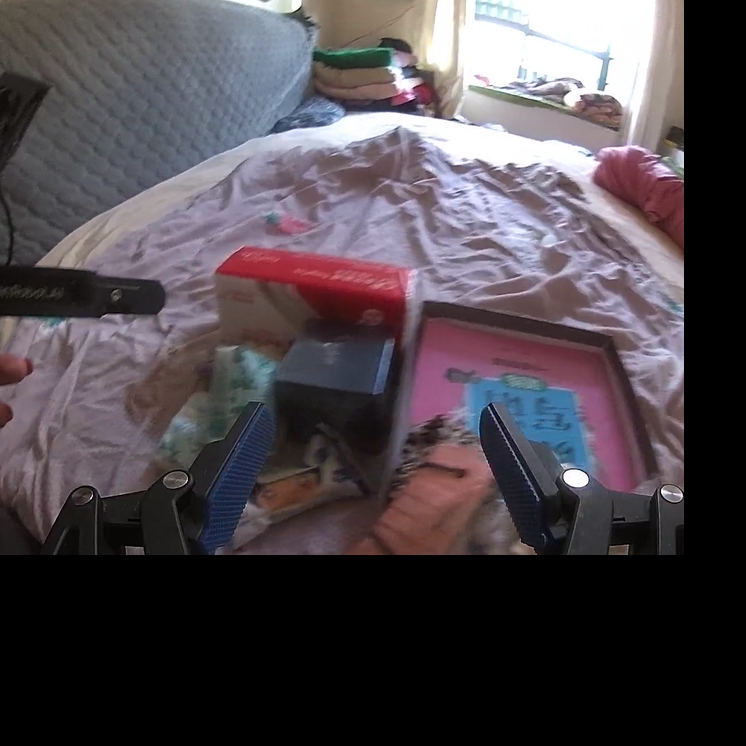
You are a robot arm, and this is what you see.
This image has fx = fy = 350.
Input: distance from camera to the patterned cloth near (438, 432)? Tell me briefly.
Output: Looks like 22.2 cm.
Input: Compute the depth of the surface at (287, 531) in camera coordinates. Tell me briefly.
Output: Estimated at 18.6 cm.
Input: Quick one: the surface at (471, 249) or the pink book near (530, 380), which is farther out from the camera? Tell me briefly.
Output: That would be the surface at (471, 249).
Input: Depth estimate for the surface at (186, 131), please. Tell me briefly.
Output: Close to 86.9 cm.
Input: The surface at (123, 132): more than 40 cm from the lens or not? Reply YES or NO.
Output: YES.
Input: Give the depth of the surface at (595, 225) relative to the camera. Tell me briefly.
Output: Somewhere near 58.5 cm.
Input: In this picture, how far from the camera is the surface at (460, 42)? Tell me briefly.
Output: The depth is 203.7 cm.
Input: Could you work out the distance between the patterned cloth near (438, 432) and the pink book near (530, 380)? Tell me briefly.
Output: approx 12.9 cm
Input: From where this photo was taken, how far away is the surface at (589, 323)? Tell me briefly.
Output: Estimated at 36.5 cm.
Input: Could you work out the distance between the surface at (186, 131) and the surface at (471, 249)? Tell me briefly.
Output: About 81.6 cm, straight-line.
